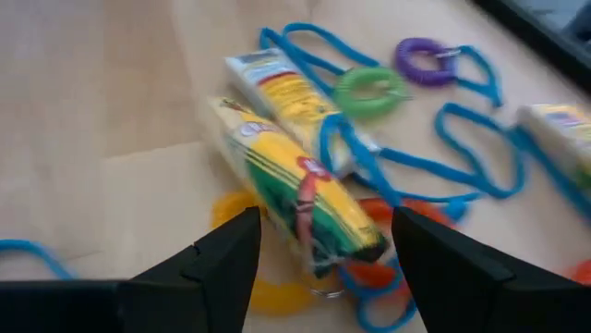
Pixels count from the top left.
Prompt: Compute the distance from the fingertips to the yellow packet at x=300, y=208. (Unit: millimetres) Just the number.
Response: 12

